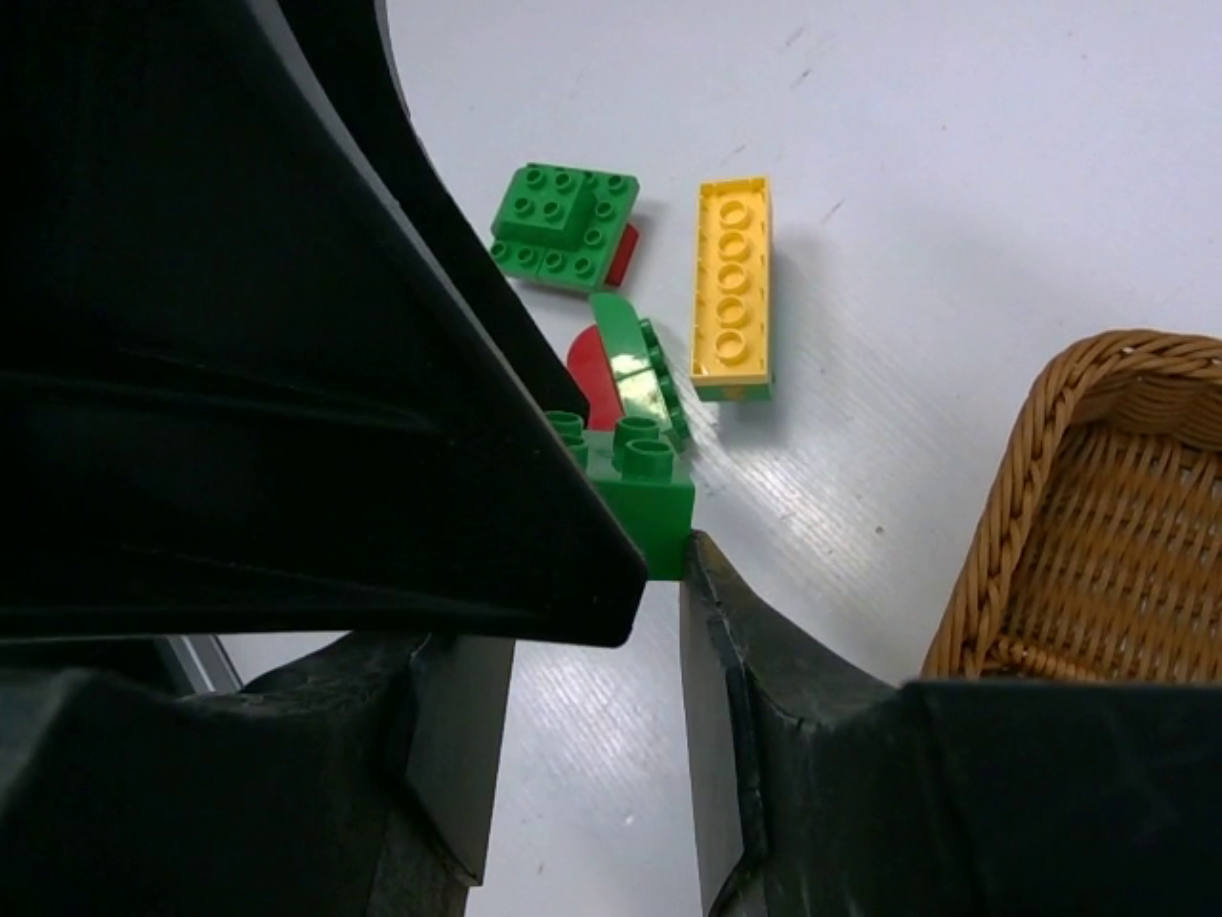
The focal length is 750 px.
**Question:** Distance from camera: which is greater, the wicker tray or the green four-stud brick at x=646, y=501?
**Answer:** wicker tray

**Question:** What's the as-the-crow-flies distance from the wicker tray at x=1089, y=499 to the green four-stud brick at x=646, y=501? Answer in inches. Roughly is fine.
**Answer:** 9

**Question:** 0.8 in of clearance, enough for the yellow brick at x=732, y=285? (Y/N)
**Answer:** N.

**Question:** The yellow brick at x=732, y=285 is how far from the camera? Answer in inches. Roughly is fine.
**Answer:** 12

